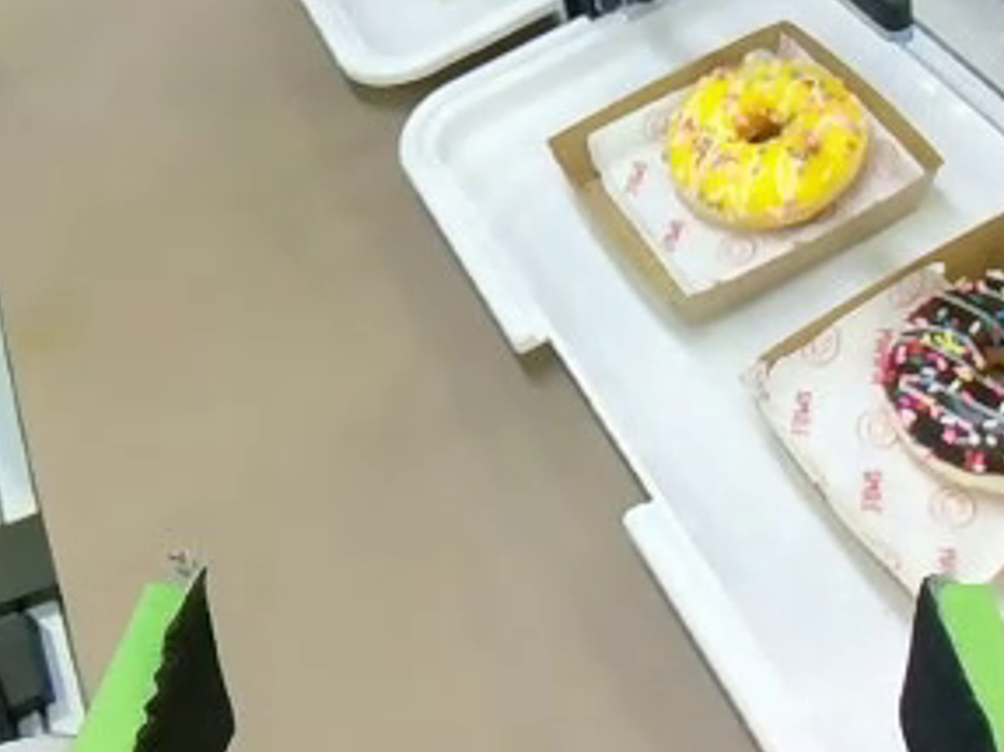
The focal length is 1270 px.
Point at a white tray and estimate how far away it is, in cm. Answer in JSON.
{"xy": [788, 606], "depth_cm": 45.7}
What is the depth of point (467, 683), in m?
0.478
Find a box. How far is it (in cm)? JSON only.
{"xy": [757, 257], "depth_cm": 56.5}
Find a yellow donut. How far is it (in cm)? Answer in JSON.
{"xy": [764, 141], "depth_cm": 57.6}
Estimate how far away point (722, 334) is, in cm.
54.5
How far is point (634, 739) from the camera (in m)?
0.446
